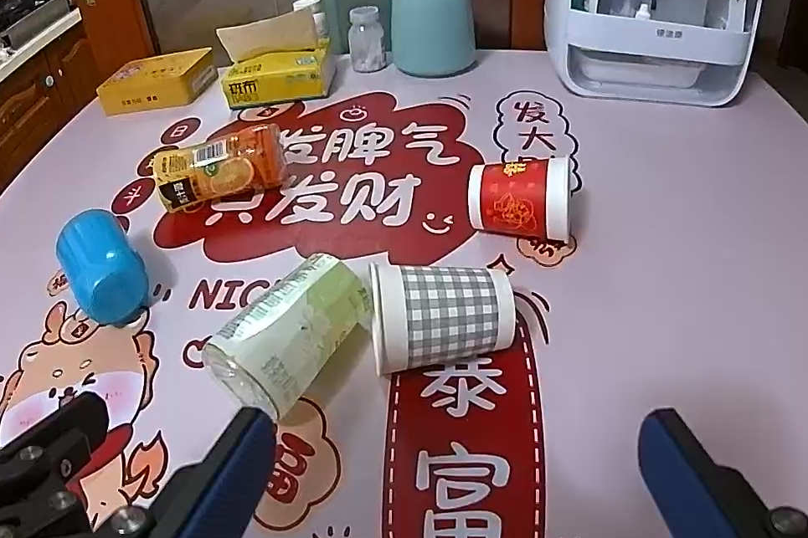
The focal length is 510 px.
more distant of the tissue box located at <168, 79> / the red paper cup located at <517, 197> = The tissue box
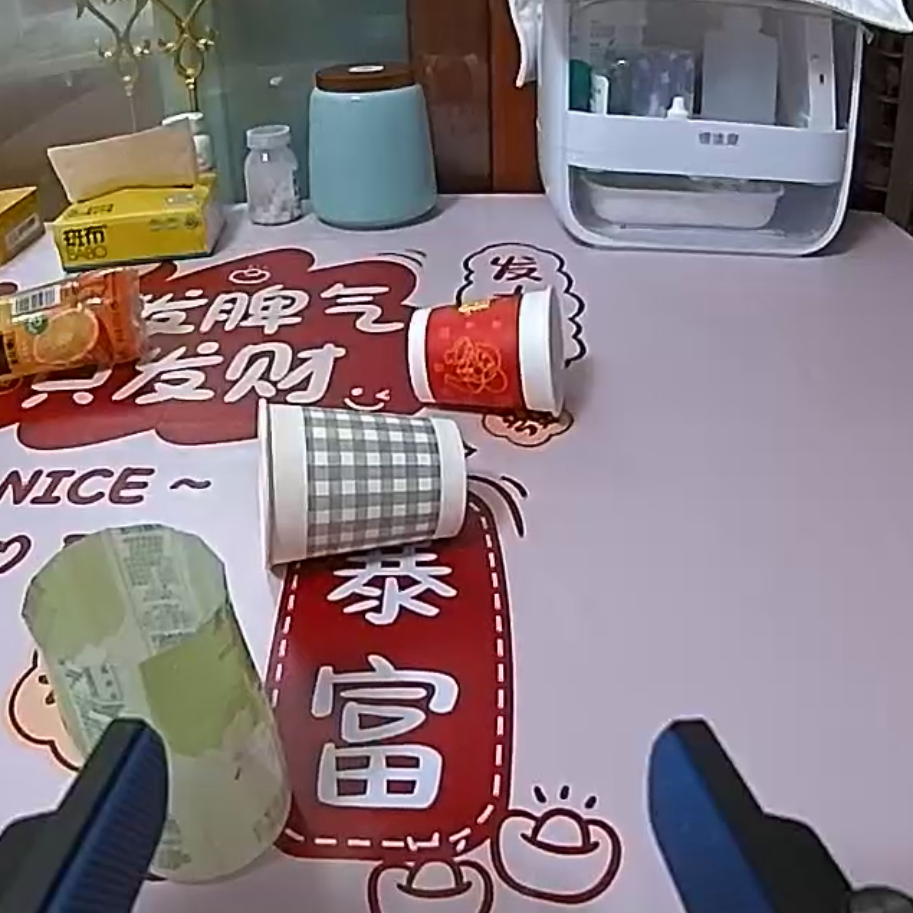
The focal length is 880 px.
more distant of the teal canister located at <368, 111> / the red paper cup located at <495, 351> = The teal canister
